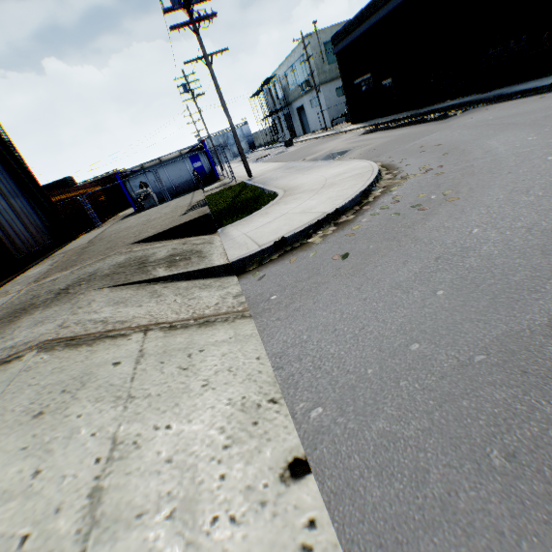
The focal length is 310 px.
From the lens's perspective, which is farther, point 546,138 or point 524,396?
point 546,138

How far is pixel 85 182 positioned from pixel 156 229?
1168 inches

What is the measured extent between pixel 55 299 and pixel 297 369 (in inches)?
180

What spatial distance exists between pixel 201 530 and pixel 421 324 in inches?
85.5

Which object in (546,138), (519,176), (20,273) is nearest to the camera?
(519,176)

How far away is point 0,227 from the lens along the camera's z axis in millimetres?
10162

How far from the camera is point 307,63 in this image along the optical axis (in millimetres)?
36425

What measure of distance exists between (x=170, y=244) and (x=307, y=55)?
34354 mm

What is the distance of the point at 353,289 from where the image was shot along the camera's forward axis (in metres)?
3.60

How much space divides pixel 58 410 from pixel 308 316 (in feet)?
7.76

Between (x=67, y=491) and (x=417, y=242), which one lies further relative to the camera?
(x=417, y=242)

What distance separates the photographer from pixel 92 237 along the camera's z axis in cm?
1251

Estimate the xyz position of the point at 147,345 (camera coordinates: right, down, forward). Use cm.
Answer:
(-138, 74, 338)

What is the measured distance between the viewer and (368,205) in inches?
242

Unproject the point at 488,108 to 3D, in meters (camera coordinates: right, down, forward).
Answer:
(8.28, -6.52, 11.67)

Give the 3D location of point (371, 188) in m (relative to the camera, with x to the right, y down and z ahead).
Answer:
(2.18, -1.98, 6.93)

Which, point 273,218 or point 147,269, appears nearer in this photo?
point 147,269

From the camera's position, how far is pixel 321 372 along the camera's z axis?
262 cm

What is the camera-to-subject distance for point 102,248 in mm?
8583

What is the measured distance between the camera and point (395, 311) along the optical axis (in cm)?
297

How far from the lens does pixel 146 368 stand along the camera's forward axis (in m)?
2.99

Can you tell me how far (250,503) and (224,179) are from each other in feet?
75.2

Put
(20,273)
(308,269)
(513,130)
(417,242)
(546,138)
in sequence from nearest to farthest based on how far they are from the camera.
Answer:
(417,242) → (308,269) → (546,138) → (513,130) → (20,273)
